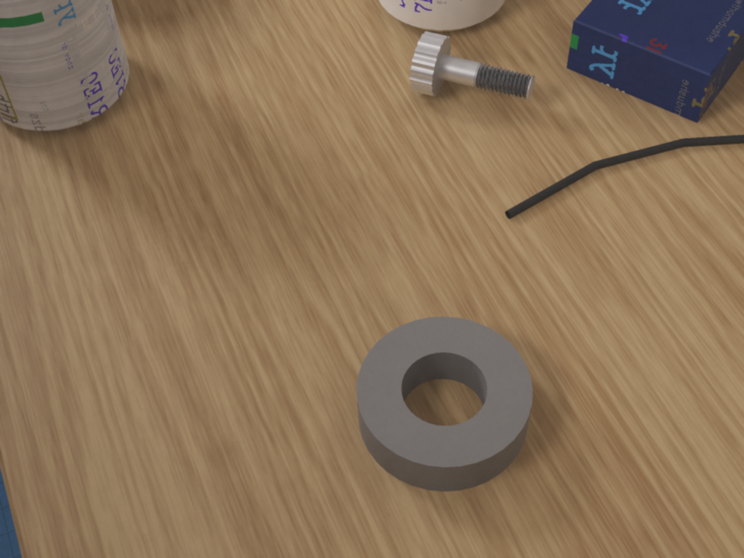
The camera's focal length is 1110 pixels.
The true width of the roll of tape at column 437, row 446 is 2.5 inches.
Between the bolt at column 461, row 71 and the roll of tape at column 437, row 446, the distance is 7.8 inches.
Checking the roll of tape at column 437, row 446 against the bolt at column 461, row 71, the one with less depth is the roll of tape.
